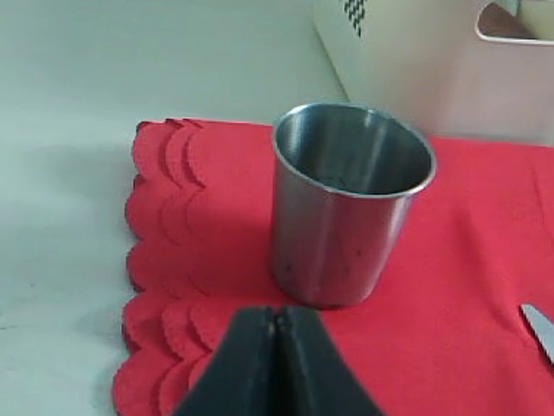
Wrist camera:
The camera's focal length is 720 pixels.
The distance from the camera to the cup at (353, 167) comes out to 360 millimeters.
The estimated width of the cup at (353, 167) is 62 millimeters.
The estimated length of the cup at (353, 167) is 97 millimeters.
